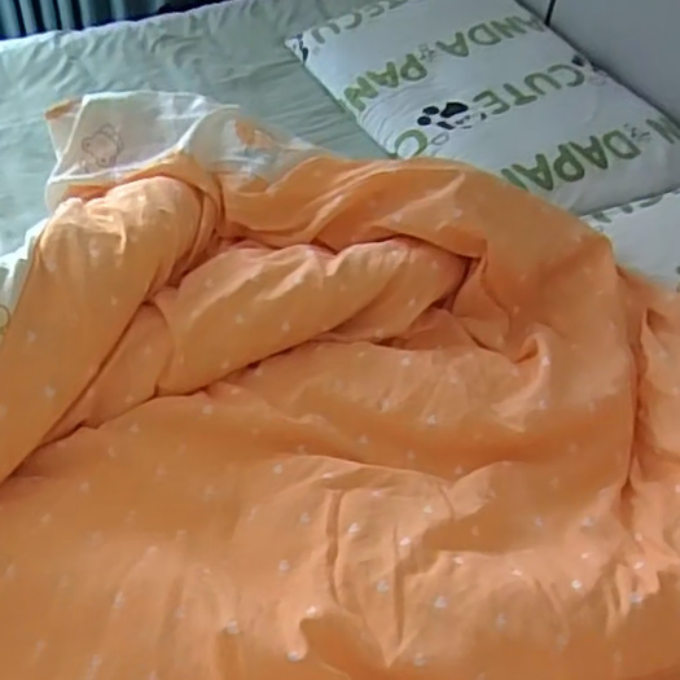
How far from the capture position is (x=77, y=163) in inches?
40.69

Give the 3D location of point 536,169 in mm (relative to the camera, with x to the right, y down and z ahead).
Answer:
(277, -239, 1152)

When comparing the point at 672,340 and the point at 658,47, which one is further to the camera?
the point at 658,47

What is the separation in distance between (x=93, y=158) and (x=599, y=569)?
76.6 cm

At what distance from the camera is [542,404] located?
841mm

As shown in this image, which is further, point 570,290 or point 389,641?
point 570,290

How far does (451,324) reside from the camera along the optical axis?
0.95 meters

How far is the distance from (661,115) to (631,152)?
107 millimetres

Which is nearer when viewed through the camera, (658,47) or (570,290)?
(570,290)

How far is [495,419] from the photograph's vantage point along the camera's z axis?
2.723 ft

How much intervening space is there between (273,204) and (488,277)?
0.27 metres

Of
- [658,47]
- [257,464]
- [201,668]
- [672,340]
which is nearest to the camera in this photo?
[201,668]

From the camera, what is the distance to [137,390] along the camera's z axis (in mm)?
833

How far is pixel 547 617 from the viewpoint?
674 mm

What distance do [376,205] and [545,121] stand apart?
399 mm

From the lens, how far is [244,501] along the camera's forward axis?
0.78 meters

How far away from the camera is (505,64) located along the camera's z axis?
1323 mm

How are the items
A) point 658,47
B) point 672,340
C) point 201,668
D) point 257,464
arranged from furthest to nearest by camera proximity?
point 658,47 → point 672,340 → point 257,464 → point 201,668

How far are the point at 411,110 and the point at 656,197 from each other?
400 mm

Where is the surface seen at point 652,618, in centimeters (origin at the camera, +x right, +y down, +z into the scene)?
(26.9, 24.0, 68.1)

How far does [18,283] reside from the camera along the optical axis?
77.5cm

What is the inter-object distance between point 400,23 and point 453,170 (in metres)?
0.57

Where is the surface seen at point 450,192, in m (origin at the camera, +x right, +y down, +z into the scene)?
(0.122, -0.163, 0.907)
